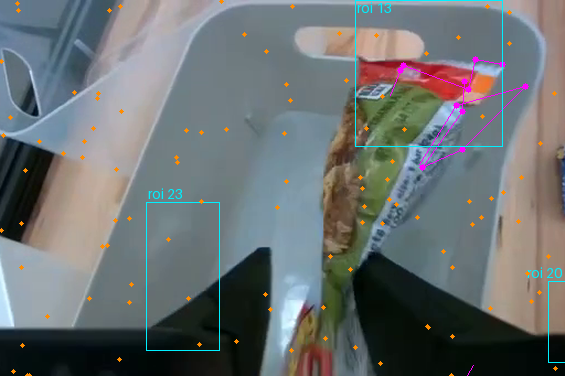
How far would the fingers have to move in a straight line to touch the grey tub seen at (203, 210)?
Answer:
10 centimeters
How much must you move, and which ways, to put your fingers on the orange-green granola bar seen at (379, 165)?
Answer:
Right 1 centimeter / up 3 centimeters / back 1 centimeter
